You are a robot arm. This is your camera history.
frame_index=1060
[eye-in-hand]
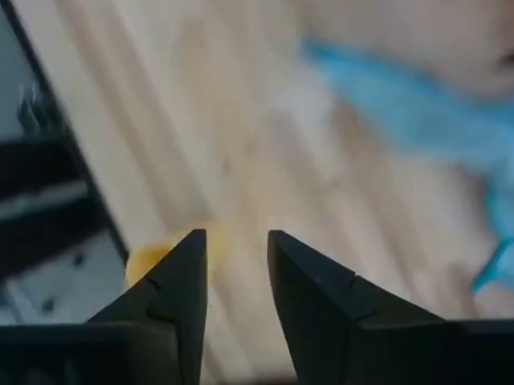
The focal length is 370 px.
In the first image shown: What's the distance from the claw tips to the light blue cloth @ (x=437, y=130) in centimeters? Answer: 27.2 cm, roughly.
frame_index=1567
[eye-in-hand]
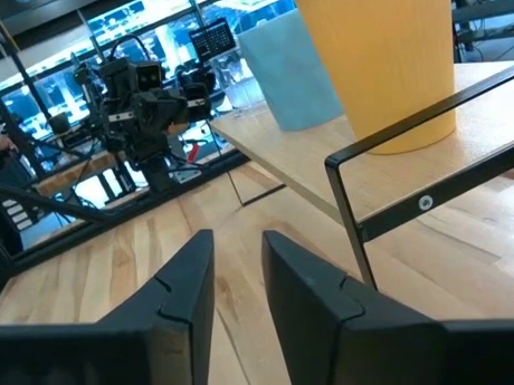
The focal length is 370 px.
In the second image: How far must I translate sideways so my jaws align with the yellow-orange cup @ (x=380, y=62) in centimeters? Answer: My estimate is 7.8 cm right.
